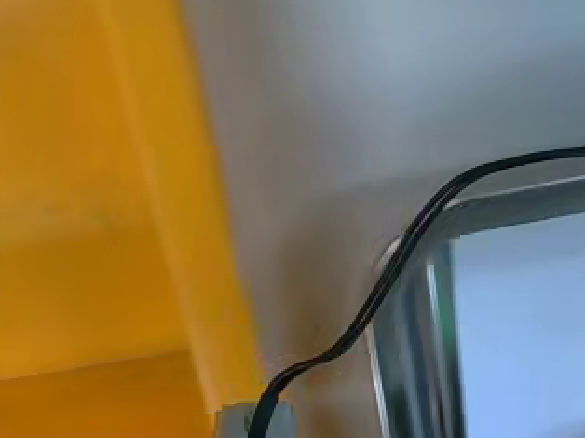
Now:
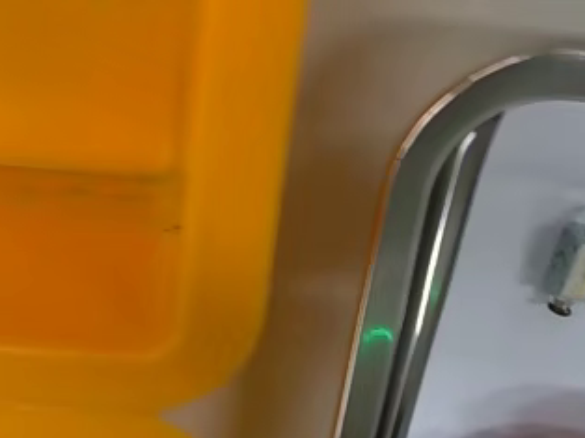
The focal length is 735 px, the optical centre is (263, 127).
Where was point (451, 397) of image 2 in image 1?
out of view
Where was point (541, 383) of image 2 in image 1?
[569, 421]
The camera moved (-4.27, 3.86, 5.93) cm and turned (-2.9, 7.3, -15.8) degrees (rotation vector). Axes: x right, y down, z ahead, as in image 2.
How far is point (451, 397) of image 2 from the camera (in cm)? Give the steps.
Same point in image 1: out of view, so can't triangulate
Estimated depth ≈ 23.9 cm
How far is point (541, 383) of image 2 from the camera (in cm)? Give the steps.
Same point in image 1: (569, 421)
Lens distortion: small
With the camera's turn undone = (569, 421) rotated by (2.9, -7.3, 15.8) degrees = (380, 425)
Parallax in x = 380 − 541 = -161 px
Pixels from centre = 380 − 263 = 117 px
Depth = (focal length × move right − pixels from centre × move ahead) ÷ parallax = (735 × (-4.27) − 117 × 5.93) ÷ (-161) = (-3138.45 − 693.81) ÷ (-161) = -3832.26 ÷ (-161) = 23.8 cm
